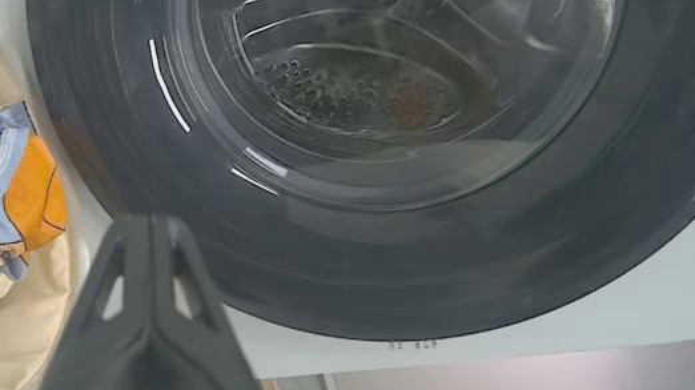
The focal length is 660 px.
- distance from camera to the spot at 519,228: 20.1 inches
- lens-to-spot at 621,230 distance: 19.4 inches
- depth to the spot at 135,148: 18.6 inches
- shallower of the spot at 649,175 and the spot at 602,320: the spot at 649,175
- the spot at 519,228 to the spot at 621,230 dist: 2.4 inches
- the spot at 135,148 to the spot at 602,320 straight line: 15.0 inches
